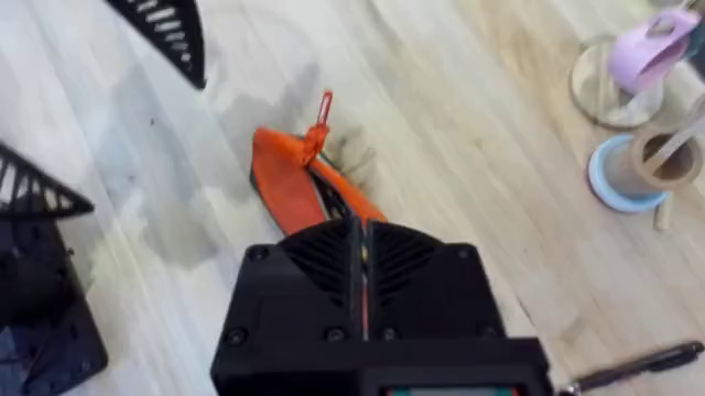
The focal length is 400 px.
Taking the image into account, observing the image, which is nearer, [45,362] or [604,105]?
[45,362]

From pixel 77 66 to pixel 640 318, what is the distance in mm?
664

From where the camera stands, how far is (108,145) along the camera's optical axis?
444 millimetres

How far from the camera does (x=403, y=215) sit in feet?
1.383

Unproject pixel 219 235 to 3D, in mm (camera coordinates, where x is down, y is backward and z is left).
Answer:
(46, -420, 143)

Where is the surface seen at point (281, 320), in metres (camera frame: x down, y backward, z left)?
(0.039, -0.120, 0.023)

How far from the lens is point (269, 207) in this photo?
15.43 inches

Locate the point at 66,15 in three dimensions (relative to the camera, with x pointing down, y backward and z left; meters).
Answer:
(-0.212, -0.482, 0.348)

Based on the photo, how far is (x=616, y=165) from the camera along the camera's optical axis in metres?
0.394

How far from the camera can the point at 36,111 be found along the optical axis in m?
0.455

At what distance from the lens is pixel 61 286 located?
391 millimetres

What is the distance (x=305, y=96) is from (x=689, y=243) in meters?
0.431

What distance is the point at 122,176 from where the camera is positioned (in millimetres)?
436

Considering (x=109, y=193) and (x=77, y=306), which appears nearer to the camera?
(x=77, y=306)

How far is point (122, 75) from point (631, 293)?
595mm

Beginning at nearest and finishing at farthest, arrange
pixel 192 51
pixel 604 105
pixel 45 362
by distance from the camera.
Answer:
pixel 192 51
pixel 45 362
pixel 604 105

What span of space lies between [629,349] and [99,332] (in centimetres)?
51.8

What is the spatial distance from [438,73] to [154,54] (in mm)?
330

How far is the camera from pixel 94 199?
431 millimetres

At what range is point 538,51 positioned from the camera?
462 mm

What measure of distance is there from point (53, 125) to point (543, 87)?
55.1 cm

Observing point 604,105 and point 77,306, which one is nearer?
point 77,306

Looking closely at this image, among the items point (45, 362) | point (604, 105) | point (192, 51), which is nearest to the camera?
point (192, 51)
